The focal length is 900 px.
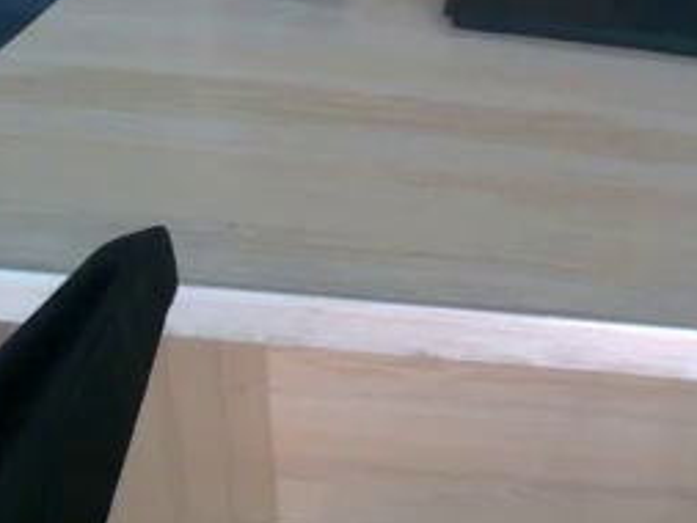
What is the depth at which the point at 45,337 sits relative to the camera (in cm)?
10.3

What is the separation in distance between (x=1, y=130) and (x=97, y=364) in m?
0.242

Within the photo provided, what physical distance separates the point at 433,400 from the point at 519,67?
1.843ft

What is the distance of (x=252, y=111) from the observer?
0.337 m

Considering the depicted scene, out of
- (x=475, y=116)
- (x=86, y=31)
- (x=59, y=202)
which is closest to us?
(x=59, y=202)

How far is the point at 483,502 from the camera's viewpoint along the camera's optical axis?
0.987 meters

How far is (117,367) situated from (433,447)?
2.803ft

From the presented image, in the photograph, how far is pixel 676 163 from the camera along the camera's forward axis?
315mm

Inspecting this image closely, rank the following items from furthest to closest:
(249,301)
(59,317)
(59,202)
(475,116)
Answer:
(475,116), (59,202), (249,301), (59,317)

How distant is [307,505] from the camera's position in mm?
1008

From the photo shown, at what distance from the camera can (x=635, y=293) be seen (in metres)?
0.248

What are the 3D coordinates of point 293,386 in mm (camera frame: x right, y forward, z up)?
(-50, 891, -125)

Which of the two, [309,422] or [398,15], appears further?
[309,422]

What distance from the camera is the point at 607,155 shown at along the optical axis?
318mm

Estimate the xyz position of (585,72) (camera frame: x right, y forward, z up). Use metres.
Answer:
(0.103, 0.381, 0.081)

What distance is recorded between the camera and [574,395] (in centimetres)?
87.8

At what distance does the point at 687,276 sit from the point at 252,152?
0.148 m

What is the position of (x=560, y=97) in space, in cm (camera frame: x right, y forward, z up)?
(8.7, 35.9, 6.6)

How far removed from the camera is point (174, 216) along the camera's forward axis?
0.277 meters

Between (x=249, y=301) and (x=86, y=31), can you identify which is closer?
(x=249, y=301)

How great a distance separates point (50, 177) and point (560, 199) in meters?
0.162

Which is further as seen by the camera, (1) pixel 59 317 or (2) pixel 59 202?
(2) pixel 59 202

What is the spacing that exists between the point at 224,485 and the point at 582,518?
1.486 feet
